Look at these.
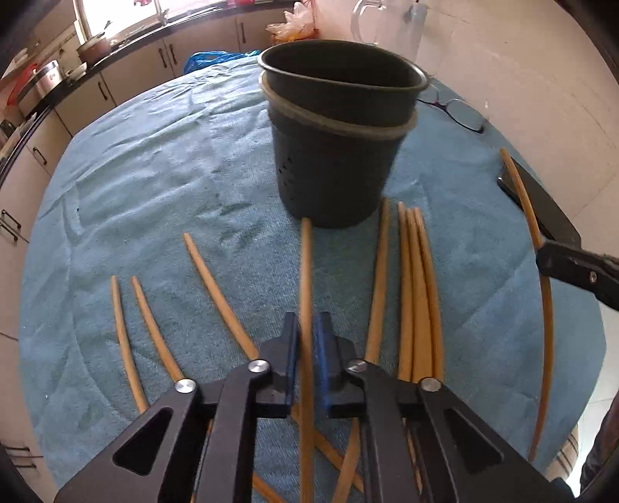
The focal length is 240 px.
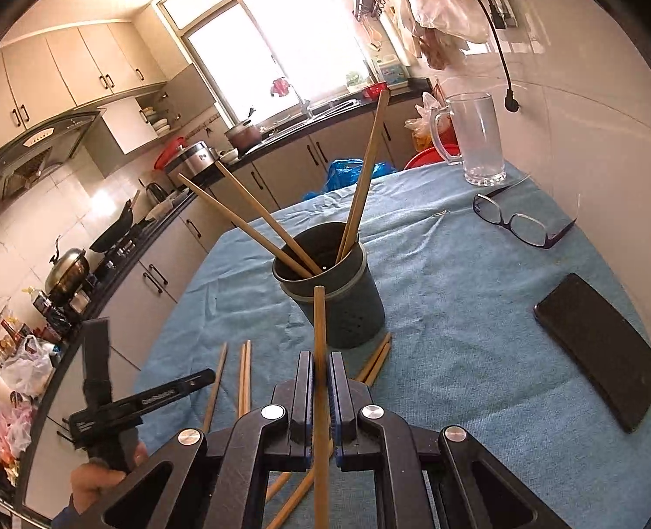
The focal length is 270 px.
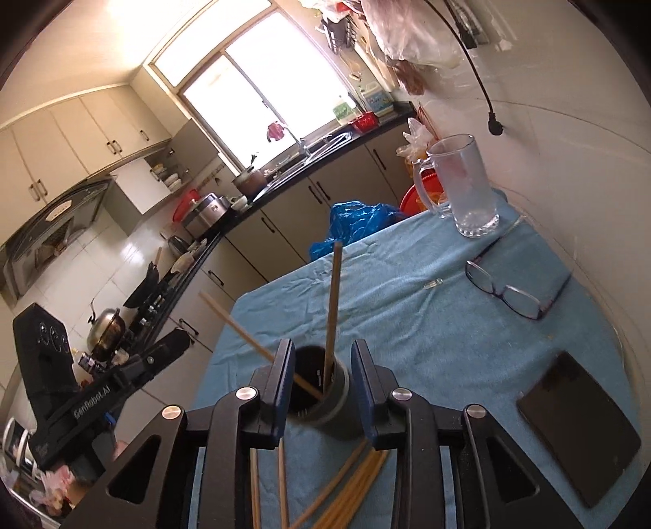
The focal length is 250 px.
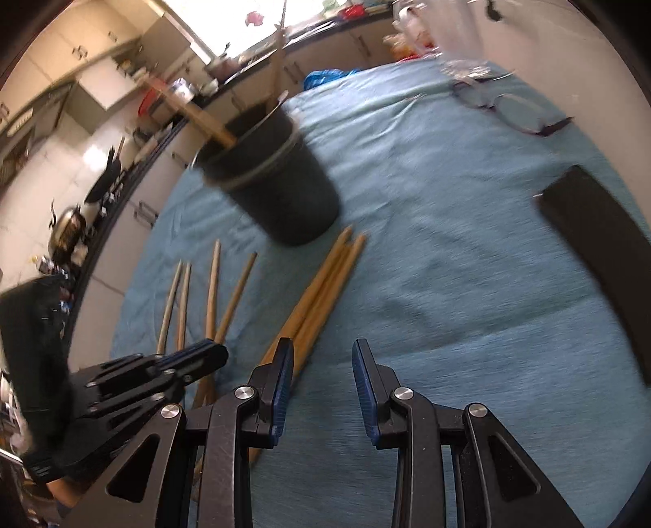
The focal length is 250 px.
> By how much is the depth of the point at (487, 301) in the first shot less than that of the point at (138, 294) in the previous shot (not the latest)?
1.002 meters
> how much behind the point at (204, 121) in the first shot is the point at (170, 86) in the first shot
0.060 meters
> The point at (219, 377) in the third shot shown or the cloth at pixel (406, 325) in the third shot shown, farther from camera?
the point at (219, 377) in the third shot shown
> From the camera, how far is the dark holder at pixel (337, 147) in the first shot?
0.094 meters
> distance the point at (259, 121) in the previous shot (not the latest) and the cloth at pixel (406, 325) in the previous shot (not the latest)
1.987 meters
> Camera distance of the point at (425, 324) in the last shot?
0.130 meters
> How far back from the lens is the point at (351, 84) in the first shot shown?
0.066 meters
